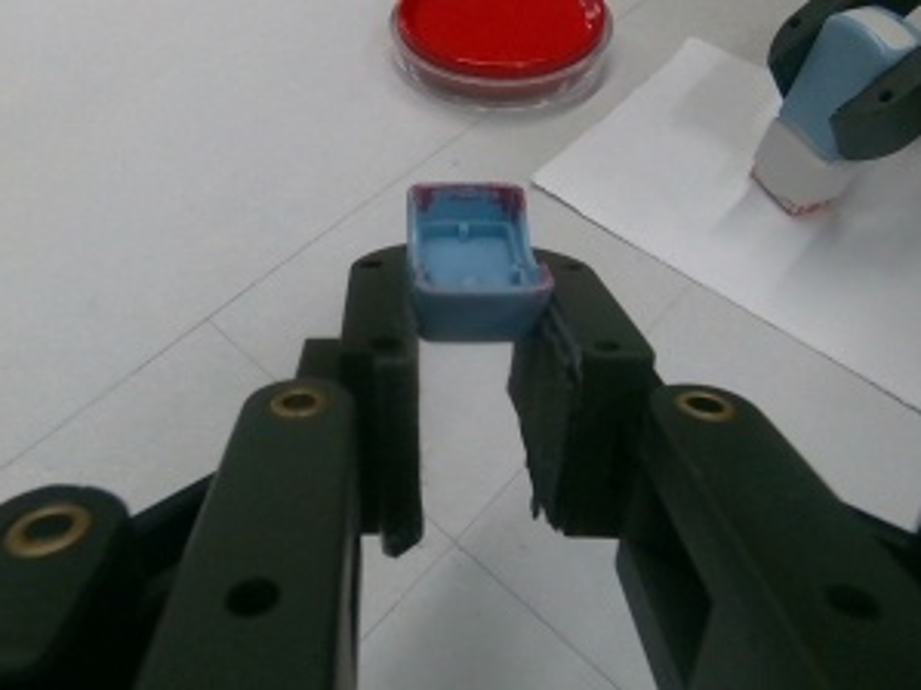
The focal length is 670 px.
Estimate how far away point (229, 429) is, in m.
0.166
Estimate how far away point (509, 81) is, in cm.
22.3
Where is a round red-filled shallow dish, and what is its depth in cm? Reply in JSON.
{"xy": [494, 53], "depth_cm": 22.9}
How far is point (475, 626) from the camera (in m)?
0.139
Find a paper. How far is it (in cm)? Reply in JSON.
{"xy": [916, 281], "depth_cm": 18.6}
